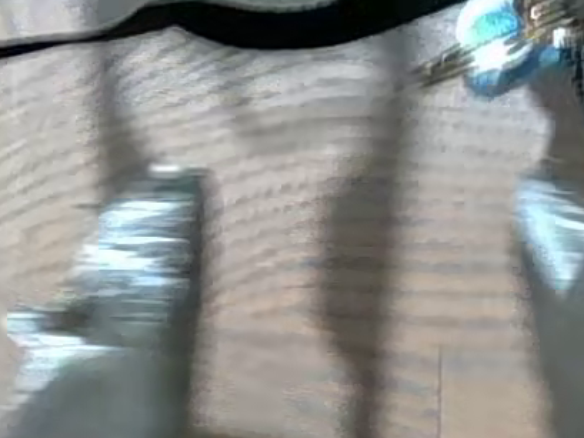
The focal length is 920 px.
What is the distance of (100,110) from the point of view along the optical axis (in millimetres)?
310

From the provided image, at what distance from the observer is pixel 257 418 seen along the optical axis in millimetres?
336

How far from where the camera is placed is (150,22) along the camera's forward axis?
0.29 metres

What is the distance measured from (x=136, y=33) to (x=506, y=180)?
0.405 feet

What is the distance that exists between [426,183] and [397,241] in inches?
0.87

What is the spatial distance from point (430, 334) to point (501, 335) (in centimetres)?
2.3

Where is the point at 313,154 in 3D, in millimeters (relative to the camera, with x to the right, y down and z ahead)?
(6, -19, 286)

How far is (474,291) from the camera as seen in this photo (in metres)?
0.28

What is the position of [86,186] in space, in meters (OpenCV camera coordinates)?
(-0.072, -0.011, 0.326)

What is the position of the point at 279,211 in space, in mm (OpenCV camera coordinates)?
(-4, -2, 298)

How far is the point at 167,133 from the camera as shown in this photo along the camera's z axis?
303mm

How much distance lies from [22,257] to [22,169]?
3.7cm

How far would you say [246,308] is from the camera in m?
0.32

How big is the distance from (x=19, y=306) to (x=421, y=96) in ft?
0.62

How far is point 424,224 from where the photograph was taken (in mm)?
280

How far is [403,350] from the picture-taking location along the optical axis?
30.0 cm

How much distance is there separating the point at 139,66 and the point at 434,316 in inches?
4.85

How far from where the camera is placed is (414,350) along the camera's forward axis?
0.30m
